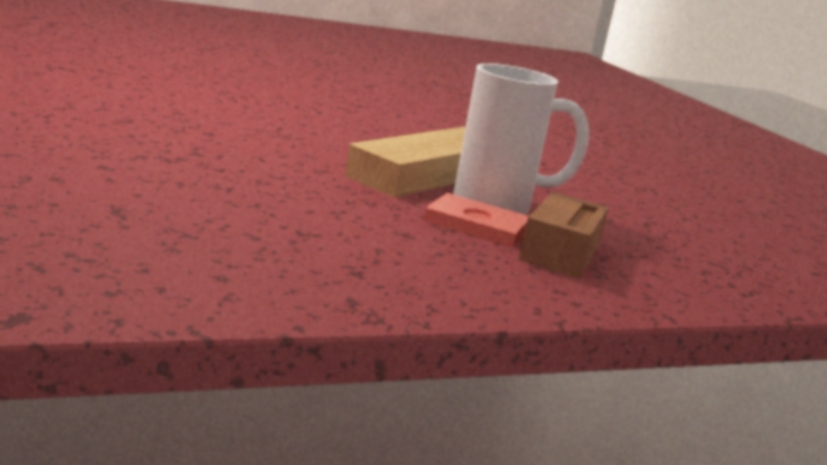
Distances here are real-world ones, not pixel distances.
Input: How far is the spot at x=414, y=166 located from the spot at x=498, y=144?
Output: 7.3 centimeters
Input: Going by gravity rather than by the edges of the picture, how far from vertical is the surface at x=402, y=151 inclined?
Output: 90°
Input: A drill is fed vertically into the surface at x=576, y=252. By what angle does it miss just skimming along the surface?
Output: 0°
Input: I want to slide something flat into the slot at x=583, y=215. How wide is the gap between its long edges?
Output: 1.2 centimeters
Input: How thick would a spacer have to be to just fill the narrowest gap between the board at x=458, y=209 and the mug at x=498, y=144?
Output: 0.5 centimeters
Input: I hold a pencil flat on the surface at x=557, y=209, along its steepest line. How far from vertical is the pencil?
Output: 90°
